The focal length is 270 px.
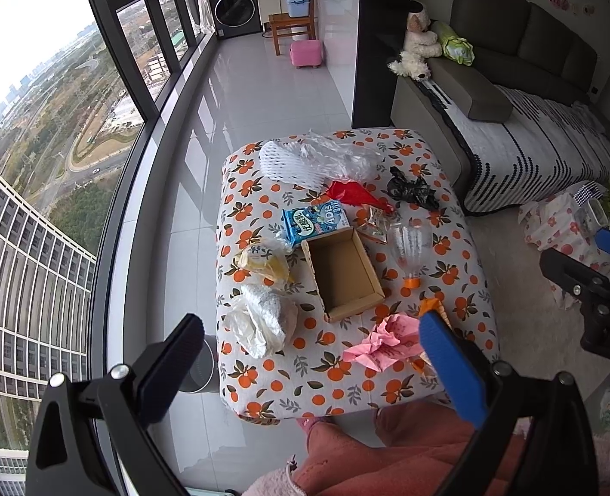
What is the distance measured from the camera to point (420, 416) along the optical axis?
0.49m

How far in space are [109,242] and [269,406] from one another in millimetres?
1163

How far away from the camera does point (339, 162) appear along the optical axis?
46.7 centimetres

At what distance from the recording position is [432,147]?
1.05 metres

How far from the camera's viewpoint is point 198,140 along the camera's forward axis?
5.355 feet

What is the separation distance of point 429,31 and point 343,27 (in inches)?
20.62

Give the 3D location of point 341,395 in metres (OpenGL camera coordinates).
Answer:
(0.058, -0.242, -0.382)

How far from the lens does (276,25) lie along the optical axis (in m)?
1.84

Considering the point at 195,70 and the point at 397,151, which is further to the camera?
the point at 195,70

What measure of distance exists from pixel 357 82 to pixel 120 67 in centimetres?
146.3

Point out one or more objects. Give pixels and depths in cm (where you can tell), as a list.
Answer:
- floor-to-ceiling window (73, 177)
- pink crumpled paper (386, 341): 34.7 cm
- blue carton (315, 220): 47.8 cm
- orange-print tablecloth (267, 367): 41.3 cm
- small round bin (201, 364)
- open cardboard box (345, 278): 46.3 cm

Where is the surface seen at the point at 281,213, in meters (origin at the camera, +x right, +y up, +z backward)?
(-0.048, 0.071, -0.538)

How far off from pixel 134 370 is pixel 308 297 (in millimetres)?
393

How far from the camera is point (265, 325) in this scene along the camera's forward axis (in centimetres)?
38.4

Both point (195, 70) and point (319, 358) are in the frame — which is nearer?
point (319, 358)

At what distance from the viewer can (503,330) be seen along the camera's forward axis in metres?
0.91

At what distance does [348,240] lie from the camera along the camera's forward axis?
19.28 inches

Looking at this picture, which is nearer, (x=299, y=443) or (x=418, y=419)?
(x=418, y=419)
